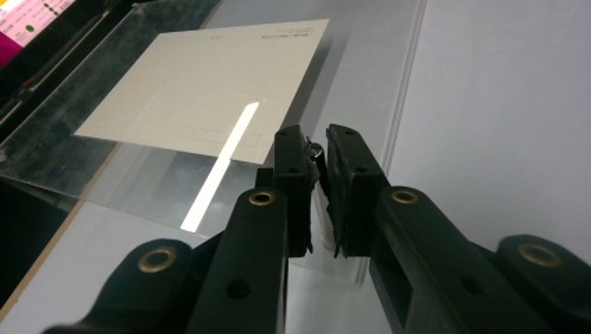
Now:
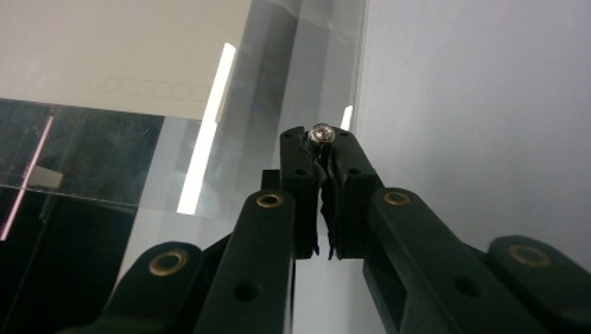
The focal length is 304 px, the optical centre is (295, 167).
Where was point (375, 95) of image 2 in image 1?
[409, 154]
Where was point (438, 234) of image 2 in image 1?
on the gripper
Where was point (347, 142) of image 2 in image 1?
on the gripper
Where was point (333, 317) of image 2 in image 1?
out of view
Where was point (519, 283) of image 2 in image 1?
on the gripper
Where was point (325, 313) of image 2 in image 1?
out of view
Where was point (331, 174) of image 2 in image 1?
on the gripper
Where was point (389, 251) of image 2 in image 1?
on the gripper
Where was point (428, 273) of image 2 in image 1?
on the gripper
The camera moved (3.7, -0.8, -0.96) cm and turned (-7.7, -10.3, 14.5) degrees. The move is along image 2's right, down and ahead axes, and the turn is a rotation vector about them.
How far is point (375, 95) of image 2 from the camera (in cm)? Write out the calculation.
In image 1: (409, 154)
Lens distortion: small
Without the rotation = (409, 154) rotated by (7.7, 10.3, -14.5) degrees = (466, 71)
Shift in x = 466 − 375 = 91 px
Pixels from centre = 466 − 295 = 171 px
Depth = (focal length × move right − pixels from centre × move ahead) / shift = (304 × 3.7 − 171 × (-0.96)) / 91 = (1124.8 − (-164.16)) / 91 = 1288.96 / 91 = 14.2 cm
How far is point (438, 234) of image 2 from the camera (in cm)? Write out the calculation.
In image 1: it moves with the camera, so can't triangulate
Depth ≈ 6.2 cm
